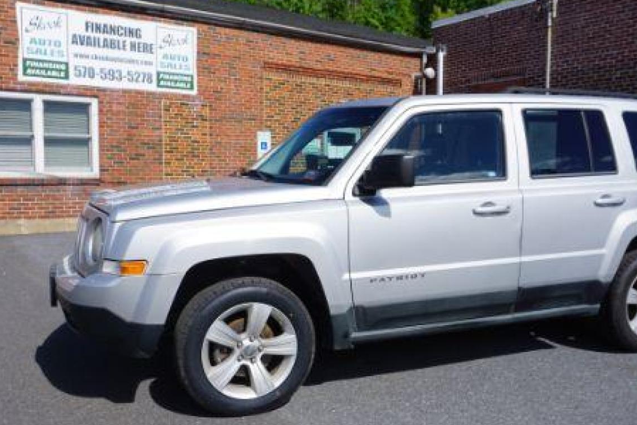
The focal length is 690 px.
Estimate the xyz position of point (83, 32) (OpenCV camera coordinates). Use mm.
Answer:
(-4191, -3207, 12534)

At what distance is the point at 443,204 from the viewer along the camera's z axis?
4308 mm

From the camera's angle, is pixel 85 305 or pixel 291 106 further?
pixel 291 106

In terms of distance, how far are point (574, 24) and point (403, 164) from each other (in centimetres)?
1186

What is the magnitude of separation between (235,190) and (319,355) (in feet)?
5.33

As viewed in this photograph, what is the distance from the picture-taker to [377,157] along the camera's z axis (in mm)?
4091

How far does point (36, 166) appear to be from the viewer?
12334 millimetres

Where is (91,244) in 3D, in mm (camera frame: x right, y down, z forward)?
(-1331, 189, 4068)

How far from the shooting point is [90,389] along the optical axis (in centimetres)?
432

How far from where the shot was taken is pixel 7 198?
39.4ft

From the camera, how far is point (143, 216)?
12.3 ft

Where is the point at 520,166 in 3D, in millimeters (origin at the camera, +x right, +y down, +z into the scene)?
(1360, -309, 4621)

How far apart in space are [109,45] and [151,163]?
225 cm

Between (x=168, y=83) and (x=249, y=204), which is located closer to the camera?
(x=249, y=204)

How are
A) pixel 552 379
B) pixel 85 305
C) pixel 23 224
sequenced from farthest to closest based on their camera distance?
1. pixel 23 224
2. pixel 552 379
3. pixel 85 305

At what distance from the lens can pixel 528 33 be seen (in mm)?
15254

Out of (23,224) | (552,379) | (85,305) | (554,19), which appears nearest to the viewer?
(85,305)

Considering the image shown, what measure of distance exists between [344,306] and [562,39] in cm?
1223

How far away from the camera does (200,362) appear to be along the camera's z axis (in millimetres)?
3768

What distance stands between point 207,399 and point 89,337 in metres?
0.75

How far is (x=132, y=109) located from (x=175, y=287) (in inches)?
396

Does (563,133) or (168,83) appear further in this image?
(168,83)

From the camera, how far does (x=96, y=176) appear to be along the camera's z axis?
42.1 feet
